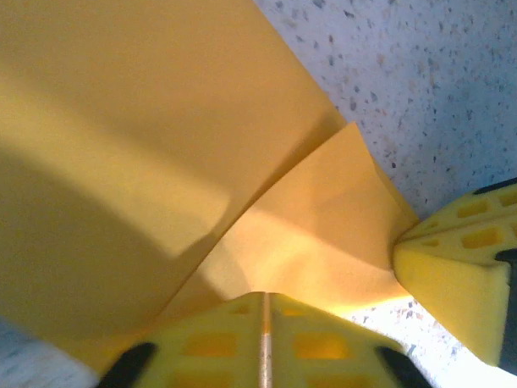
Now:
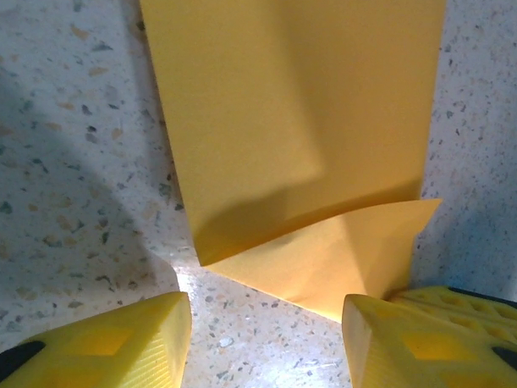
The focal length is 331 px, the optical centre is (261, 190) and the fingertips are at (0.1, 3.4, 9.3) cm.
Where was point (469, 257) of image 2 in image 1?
[485, 137]
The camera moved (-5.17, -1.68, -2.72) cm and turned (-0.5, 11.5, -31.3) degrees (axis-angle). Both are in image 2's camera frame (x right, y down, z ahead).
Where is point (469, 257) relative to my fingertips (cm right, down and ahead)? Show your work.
Same point in image 1: (485, 137)
Lens distortion: small
With the camera's turn undone = (485, 137) rotated by (0.5, -11.5, 31.3) degrees = (398, 234)
Parallax in x = 398 − 469 = -71 px
Pixels from centre = 398 − 261 = 137 px
Depth = (focal length × move right − pixels from centre × move ahead) ÷ parallax = (331 × (-5.17) − 137 × (-2.72)) ÷ (-71) = (-1711.27 − (-372.64)) ÷ (-71) = -1338.63 ÷ (-71) = 18.9 cm
Right of the camera = (x − centre x) × depth ÷ focal length = (469 − 261) × 18.9 ÷ 331 = 11.9 cm
Down from the camera = (y − centre y) × depth ÷ focal length = (257 − 190) × 18.9 ÷ 331 = 3.8 cm
Offset = (right, down, depth) − fingertips = (11.9, 3.8, 18.9) − (0.1, 3.4, 9.3) = (11.8, 0.4, 9.6) cm
Between the fingers? no
